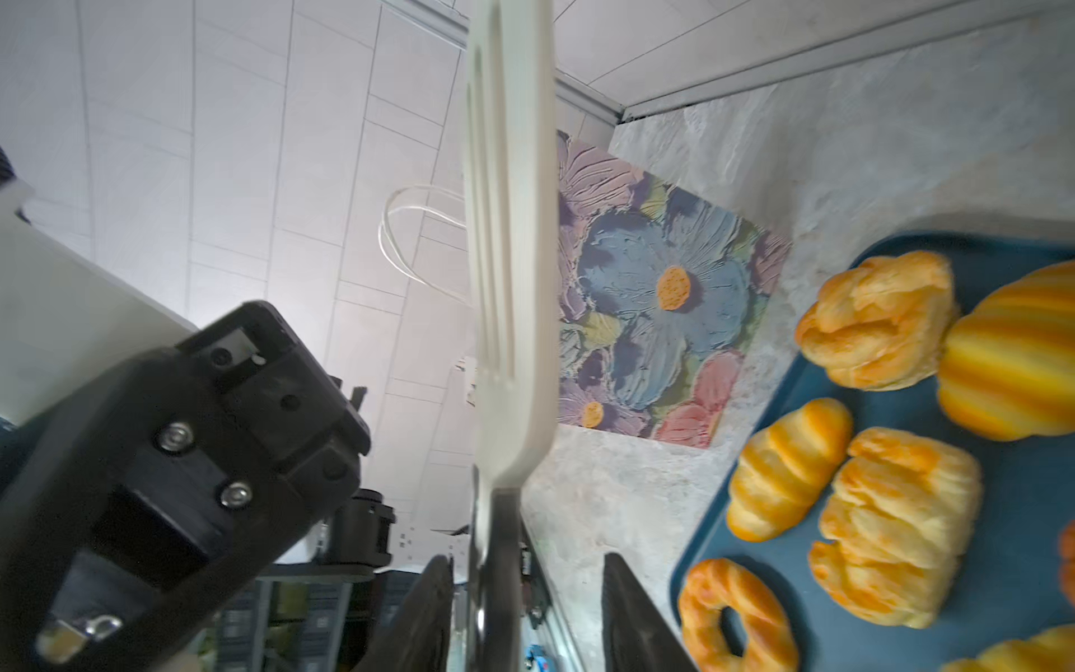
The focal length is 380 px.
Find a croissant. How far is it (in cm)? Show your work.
Position in the image: (793, 456)
Edges: (738, 537), (830, 398)
Span in pixels = √((830 - 738)² + (537 - 398)²) = 167 px
True span ≈ 13.1 cm
Distance from the camera = focal length · true span / span in pixels = 380 · 13.1 / 167 = 29.8 cm
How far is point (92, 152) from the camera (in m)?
0.591
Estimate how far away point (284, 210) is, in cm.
68.1
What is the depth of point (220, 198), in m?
0.652
